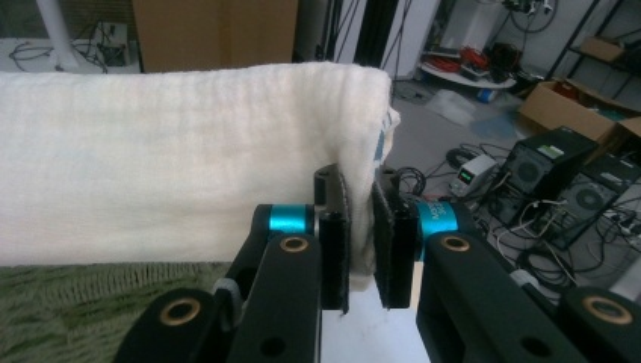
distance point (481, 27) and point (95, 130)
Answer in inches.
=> Straight line: 121.9 inches.
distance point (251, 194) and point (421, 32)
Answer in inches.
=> Straight line: 91.8 inches.
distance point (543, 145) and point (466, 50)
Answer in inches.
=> Straight line: 58.7 inches.
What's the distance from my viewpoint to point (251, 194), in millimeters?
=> Its depth is about 113 millimeters.
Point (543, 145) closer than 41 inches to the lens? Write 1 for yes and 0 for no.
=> 0
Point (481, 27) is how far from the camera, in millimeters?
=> Maybe 2616 millimeters.
